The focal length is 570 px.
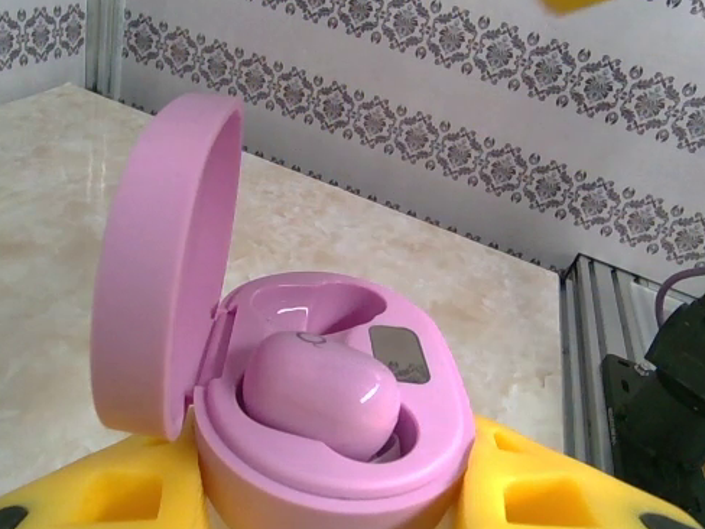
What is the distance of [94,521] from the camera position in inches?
2.68

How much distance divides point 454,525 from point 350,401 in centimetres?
2.0

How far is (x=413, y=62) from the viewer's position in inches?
27.53

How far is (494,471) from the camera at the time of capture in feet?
0.240

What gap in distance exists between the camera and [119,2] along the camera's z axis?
0.770m

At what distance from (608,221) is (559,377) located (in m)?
0.280

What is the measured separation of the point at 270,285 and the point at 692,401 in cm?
43.6

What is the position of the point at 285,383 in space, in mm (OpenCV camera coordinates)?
(-9, 15, 74)

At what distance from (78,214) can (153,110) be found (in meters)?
0.363

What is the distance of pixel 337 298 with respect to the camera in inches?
4.22

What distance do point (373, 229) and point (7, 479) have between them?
445 mm

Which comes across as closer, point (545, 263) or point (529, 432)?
point (529, 432)

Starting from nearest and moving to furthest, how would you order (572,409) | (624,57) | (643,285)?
(572,409)
(624,57)
(643,285)

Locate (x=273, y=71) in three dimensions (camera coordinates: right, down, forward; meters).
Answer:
(-0.107, -0.262, 0.759)

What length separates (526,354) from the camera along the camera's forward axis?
1.791 feet

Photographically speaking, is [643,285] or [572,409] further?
[643,285]

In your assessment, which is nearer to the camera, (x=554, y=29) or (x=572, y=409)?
(x=572, y=409)

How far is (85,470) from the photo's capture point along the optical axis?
6.9 centimetres

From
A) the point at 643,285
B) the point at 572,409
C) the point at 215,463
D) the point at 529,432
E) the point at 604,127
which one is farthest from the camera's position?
the point at 643,285

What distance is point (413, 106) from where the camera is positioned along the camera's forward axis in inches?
28.54

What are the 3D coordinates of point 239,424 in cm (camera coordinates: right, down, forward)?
(-1.4, 2.0, 7.2)

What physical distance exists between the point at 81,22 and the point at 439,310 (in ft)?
2.075

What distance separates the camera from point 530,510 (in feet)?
0.244
